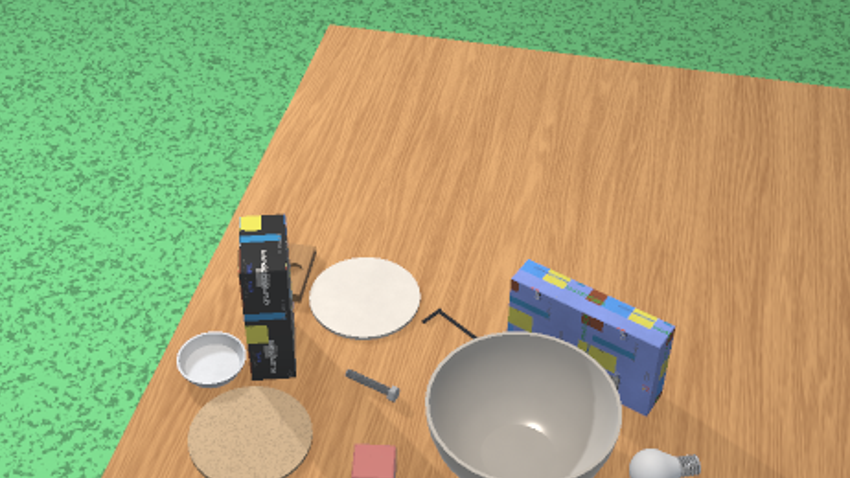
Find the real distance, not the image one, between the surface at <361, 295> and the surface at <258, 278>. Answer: 18 centimetres
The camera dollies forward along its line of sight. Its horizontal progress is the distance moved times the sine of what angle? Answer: 47 deg
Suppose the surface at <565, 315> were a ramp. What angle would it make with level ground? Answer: 89 deg
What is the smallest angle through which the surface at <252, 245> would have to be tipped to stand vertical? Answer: 90 deg
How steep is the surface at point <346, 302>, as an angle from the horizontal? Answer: 0 deg
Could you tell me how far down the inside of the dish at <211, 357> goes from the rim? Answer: 1 centimetre
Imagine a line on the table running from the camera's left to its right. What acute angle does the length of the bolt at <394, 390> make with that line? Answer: 30 deg
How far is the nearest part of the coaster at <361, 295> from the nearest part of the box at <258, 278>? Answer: 2 centimetres
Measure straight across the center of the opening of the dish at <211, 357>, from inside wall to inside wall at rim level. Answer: 6 centimetres
